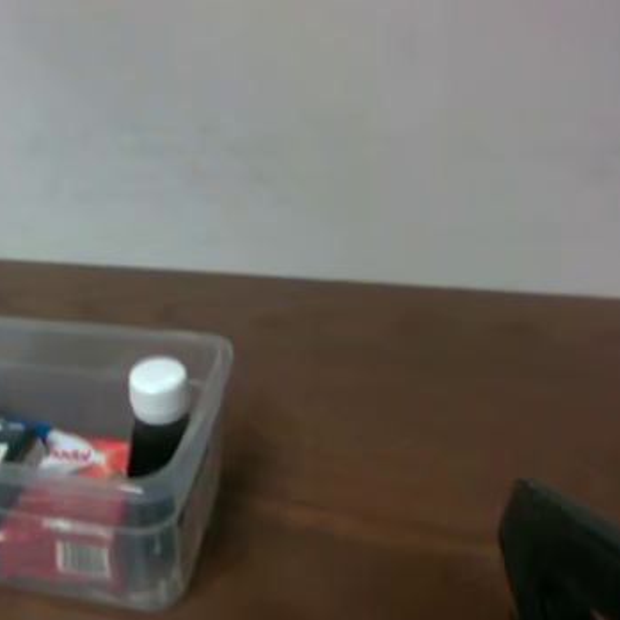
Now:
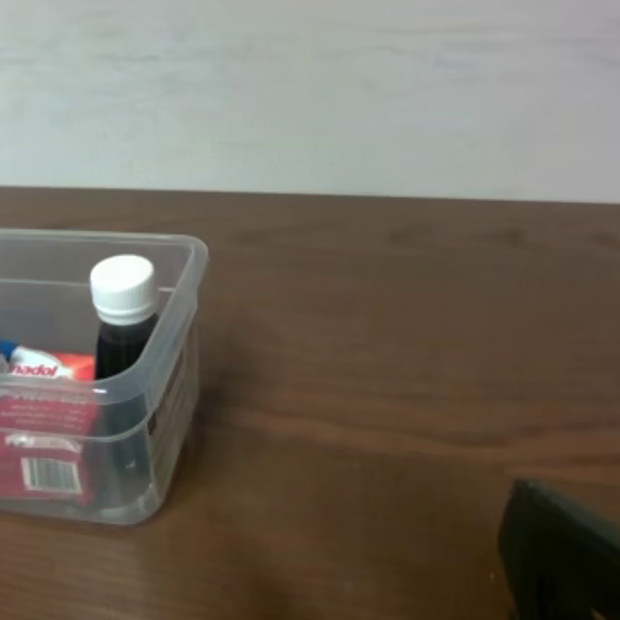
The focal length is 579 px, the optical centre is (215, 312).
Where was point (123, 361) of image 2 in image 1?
[155, 459]
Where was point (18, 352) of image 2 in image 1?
[54, 435]
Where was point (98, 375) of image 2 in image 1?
[132, 470]
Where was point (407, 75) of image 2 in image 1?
[418, 174]
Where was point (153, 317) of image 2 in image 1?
[184, 417]
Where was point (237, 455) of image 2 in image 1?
[255, 543]
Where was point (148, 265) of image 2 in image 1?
[180, 369]
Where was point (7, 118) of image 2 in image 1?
[44, 199]
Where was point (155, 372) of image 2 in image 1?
[184, 470]
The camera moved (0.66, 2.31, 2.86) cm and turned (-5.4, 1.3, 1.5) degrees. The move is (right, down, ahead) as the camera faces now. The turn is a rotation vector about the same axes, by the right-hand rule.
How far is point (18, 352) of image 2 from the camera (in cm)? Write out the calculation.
Match in image 1: (54, 435)
Lens distortion: small
Corrected for the turn = (54, 435) rotated by (5.4, -1.3, -1.5) degrees = (45, 384)
Parallax in y = 384 − 352 = 32 px
Pixels from centre = 384 − 312 = 72 px
Depth = (focal length × move down − pixels from centre × move ahead) / parallax = (579 × 2.31 − 72 × 2.86) / 32 = (1337.49 − 205.92) / 32 = 1131.57 / 32 = 35.4 cm
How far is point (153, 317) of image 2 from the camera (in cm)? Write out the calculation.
Match in image 1: (184, 417)
Lens distortion: small
Corrected for the turn = (184, 417) rotated by (5.4, -1.3, -1.5) degrees = (173, 362)
Parallax in y = 362 − 317 = 45 px
Pixels from centre = 362 − 312 = 50 px
Depth = (focal length × move down − pixels from centre × move ahead) / parallax = (579 × 2.31 − 50 × 2.86) / 45 = (1337.49 − 143) / 45 = 1194.49 / 45 = 26.5 cm
